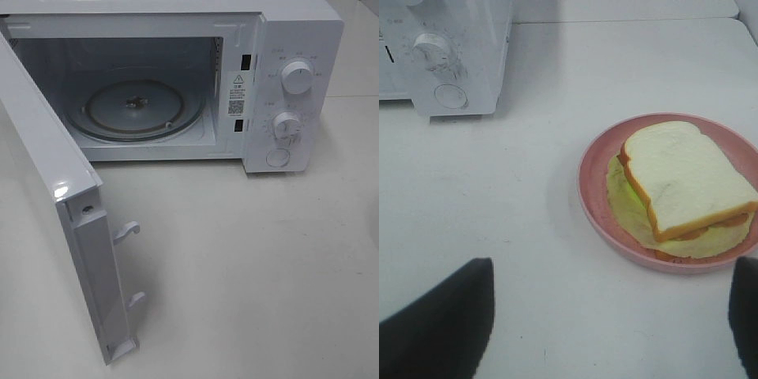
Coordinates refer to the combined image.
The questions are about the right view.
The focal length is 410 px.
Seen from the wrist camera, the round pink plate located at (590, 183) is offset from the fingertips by 19 millimeters left.
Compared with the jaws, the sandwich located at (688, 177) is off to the right.
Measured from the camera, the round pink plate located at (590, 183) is 449 millimeters away.
